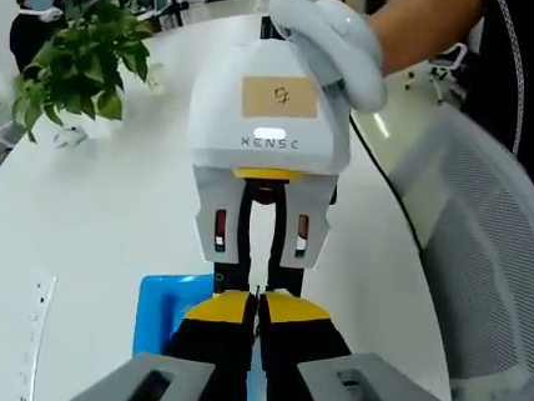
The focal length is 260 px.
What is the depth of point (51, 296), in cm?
30.3
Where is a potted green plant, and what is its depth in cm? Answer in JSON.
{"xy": [72, 78], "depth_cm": 42.6}
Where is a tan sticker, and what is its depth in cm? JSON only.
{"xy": [267, 96], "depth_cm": 8.8}
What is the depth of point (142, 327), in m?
0.237
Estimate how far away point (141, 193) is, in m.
0.451
